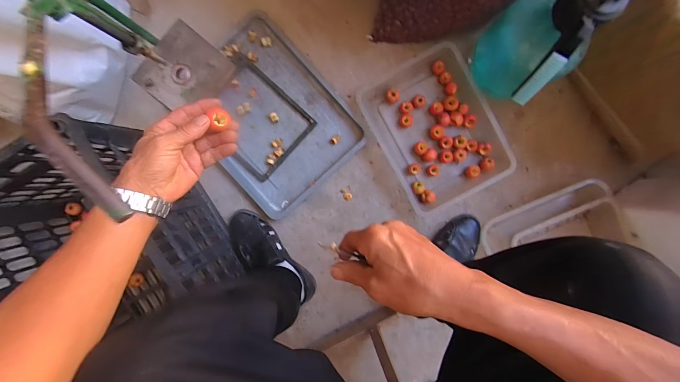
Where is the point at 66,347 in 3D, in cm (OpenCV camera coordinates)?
(-22.3, 12.8, 24.5)

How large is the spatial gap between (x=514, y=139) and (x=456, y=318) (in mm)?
615

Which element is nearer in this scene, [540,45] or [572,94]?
[540,45]

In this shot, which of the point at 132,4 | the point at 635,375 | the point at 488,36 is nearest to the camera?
the point at 635,375

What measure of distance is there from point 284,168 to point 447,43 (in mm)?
449

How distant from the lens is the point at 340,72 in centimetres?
68.6

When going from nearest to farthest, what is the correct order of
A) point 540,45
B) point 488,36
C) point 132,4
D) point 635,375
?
point 635,375 < point 540,45 < point 488,36 < point 132,4

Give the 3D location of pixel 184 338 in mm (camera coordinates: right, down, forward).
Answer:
(-140, 133, 270)

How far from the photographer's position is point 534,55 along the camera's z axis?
1.670 ft

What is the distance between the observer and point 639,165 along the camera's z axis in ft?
2.282

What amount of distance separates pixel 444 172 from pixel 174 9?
735 mm

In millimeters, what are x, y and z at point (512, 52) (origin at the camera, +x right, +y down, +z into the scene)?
(316, -254, 542)

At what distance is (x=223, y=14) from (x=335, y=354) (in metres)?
0.856

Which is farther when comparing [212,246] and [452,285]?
[212,246]

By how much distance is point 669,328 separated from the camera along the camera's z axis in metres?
0.251

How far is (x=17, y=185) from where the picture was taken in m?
0.528

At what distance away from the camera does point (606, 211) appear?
662mm

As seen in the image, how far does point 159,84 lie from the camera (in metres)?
0.440

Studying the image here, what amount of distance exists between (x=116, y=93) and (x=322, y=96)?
45.2cm

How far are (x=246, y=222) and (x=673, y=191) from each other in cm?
87.4

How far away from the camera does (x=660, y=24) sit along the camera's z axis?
1.452ft

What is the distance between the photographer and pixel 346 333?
730 mm
